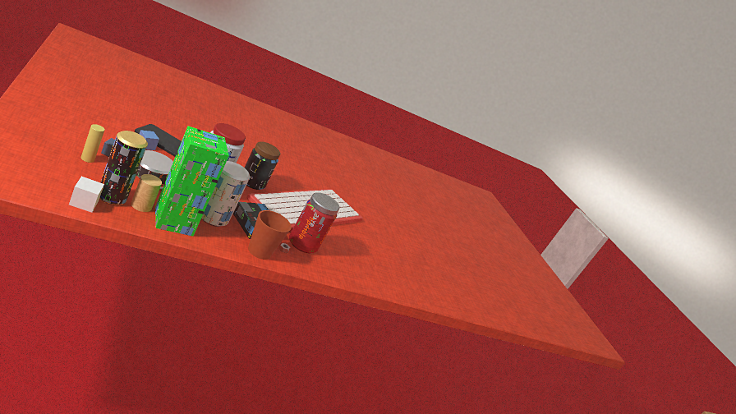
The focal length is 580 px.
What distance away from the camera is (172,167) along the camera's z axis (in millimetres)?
1069

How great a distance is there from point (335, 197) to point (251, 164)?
26.3 centimetres

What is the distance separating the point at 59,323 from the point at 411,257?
1121 millimetres

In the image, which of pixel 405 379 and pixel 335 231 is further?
pixel 405 379

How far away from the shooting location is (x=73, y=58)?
1490 mm

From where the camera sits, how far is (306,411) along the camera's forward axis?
1.96 meters

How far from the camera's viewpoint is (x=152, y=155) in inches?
47.47

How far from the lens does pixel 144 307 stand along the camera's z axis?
199.3cm

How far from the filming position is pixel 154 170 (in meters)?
1.17

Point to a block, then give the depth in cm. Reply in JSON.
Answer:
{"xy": [86, 194], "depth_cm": 99.6}

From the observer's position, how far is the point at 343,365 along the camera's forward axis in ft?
7.37

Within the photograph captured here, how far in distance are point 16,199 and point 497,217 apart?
1.55 meters

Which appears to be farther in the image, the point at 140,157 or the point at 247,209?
the point at 247,209

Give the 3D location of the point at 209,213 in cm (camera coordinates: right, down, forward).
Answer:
(-31.6, 1.2, 114.6)

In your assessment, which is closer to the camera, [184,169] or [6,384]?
[184,169]

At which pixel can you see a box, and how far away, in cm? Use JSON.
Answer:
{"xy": [190, 181], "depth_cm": 103.4}

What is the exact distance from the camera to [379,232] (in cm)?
151.1

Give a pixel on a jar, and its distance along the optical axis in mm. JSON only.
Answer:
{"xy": [261, 164], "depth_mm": 1340}

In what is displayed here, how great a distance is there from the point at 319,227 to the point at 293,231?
6.4 centimetres

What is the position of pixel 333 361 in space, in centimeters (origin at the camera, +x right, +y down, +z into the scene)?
(-13.3, 59.9, 224.2)
